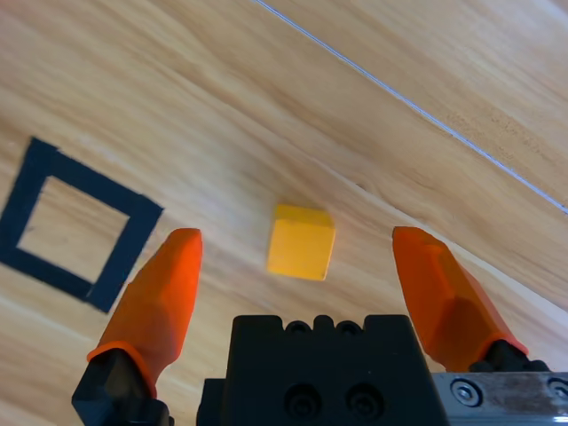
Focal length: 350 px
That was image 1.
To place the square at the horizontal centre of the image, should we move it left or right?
right

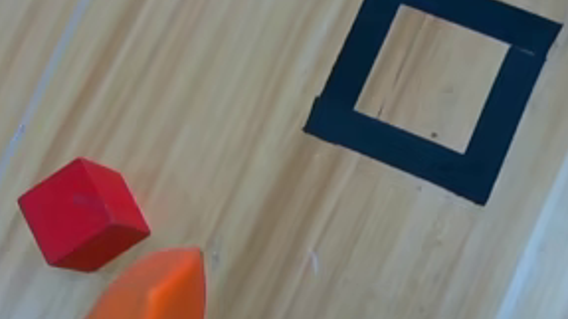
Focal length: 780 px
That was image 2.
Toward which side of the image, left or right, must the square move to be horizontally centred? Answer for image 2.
left

